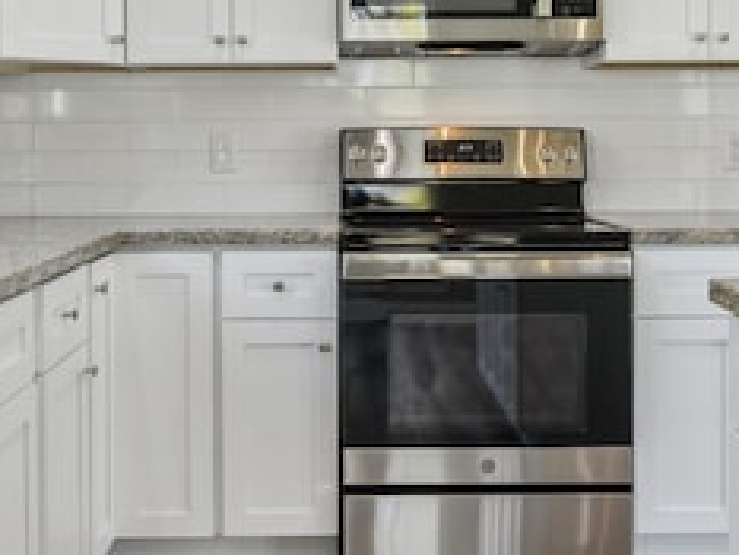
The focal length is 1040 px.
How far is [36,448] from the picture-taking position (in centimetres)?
206

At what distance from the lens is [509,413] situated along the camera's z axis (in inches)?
104

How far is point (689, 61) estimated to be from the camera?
9.50 ft

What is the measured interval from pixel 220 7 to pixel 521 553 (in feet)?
5.31

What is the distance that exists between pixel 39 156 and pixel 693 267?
191cm

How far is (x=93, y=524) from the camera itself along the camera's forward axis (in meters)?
2.54

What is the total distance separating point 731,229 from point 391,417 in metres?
0.99

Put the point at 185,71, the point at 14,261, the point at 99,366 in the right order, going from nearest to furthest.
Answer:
the point at 14,261, the point at 99,366, the point at 185,71

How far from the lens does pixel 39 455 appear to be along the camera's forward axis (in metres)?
2.09

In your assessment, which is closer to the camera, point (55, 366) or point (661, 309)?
point (55, 366)

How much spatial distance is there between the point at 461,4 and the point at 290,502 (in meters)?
1.38

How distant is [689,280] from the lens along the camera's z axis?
2.71 meters

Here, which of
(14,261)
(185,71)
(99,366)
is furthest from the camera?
(185,71)

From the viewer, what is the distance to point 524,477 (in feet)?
8.77

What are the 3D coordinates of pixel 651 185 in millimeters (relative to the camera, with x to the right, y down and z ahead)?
(862, -288, 3193)

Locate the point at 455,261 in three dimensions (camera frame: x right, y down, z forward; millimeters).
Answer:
(208, -45, 2562)

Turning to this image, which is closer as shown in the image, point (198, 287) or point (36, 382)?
point (36, 382)

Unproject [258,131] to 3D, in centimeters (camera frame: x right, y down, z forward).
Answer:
(-34, -45, 313)

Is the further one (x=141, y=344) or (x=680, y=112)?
(x=680, y=112)

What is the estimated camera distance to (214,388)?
8.87 ft

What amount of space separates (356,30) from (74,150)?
3.23 feet

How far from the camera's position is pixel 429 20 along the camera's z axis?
275 cm

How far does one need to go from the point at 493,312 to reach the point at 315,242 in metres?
0.47
